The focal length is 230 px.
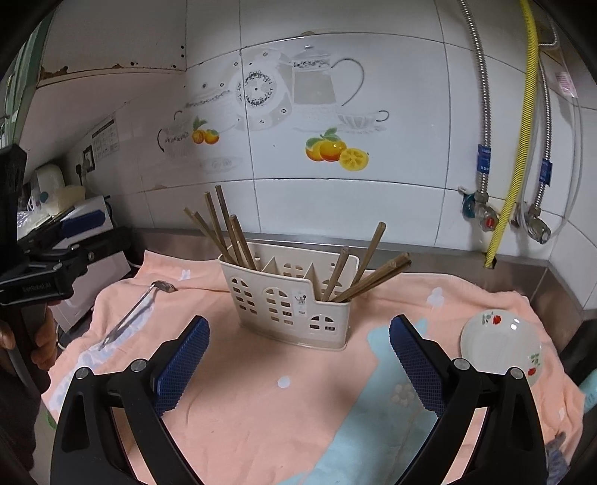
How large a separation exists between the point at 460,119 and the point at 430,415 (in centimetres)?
42.9

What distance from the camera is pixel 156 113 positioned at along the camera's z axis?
0.358m

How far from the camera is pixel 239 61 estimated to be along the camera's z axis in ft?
0.908

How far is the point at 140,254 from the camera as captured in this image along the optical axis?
22.48 inches

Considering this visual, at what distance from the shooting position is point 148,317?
0.407 meters

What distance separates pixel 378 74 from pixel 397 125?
86 mm

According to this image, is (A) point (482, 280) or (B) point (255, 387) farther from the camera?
(A) point (482, 280)

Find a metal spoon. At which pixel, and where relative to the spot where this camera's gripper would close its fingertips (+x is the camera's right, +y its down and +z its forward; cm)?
[164,286], offset (-30.1, 3.7, 32.2)

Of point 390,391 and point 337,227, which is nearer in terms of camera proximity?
point 390,391

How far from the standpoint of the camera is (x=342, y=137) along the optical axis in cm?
31.5

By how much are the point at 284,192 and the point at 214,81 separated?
25.2 cm

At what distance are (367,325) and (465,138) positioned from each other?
0.356m

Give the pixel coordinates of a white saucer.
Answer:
[502, 341]

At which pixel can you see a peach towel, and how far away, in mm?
(261, 392), 280 mm

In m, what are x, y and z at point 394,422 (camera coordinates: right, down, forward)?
(0.127, 0.219, 0.220)

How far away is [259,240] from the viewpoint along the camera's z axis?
0.426 m

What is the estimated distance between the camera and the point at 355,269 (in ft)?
0.987

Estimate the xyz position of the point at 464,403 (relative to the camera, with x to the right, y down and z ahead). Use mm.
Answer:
(52, 47, 46)

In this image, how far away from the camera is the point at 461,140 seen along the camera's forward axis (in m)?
0.254

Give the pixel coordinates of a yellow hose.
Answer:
(527, 123)

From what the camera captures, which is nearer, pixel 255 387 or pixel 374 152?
pixel 255 387

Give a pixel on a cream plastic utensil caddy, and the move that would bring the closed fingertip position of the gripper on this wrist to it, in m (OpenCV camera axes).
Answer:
(295, 299), offset (-0.004, 0.022, 0.166)
